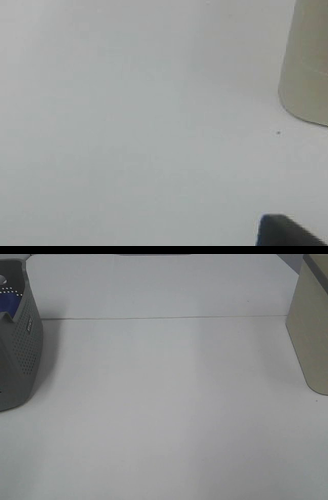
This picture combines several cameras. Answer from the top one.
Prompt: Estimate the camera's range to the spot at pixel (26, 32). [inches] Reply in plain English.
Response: The depth of the spot at pixel (26, 32) is 21.6 in.

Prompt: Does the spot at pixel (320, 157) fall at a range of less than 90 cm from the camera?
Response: yes

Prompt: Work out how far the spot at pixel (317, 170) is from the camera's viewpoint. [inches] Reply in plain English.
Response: In this image, the depth of the spot at pixel (317, 170) is roughly 18.0 in.

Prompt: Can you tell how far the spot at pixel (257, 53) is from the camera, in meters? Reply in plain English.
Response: The spot at pixel (257, 53) is at a depth of 0.540 m.

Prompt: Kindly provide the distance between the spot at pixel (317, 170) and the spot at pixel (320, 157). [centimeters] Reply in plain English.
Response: A string stretched from the spot at pixel (317, 170) to the spot at pixel (320, 157) would measure 1.3 cm.

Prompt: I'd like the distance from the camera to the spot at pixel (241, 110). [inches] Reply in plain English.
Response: Seen from the camera, the spot at pixel (241, 110) lies at a depth of 19.5 in.

